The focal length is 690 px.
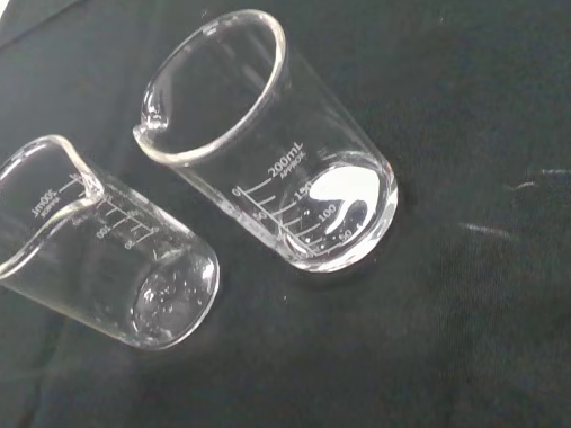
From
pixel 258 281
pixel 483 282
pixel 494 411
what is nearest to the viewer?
pixel 494 411

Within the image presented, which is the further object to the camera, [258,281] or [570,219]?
[258,281]

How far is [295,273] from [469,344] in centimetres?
9.1

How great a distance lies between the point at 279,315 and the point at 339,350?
38 mm

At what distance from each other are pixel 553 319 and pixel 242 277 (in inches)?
5.76

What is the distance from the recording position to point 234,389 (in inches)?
11.68

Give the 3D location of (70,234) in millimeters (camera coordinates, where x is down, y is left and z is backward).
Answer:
(8, 85, -274)

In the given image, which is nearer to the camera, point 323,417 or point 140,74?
point 323,417

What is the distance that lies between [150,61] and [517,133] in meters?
0.288

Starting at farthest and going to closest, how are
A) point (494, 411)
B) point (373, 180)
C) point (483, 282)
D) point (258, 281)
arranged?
point (258, 281) > point (373, 180) > point (483, 282) > point (494, 411)

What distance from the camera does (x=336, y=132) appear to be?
26.2cm

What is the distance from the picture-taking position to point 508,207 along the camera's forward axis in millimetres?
264

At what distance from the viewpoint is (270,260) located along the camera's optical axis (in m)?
0.323

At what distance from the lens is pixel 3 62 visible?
2.088 ft

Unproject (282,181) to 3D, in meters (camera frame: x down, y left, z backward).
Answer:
(-0.012, 0.001, -0.250)

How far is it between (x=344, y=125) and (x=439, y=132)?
0.057 m

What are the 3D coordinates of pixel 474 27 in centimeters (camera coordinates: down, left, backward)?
(-8.7, -8.8, -32.2)

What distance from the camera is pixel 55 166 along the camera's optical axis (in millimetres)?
315

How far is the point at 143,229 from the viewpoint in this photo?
1.032ft

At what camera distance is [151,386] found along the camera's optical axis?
1.069 ft

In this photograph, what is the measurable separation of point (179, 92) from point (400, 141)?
0.335ft

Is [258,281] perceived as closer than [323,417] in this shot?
No

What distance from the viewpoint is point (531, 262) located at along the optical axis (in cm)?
24.8
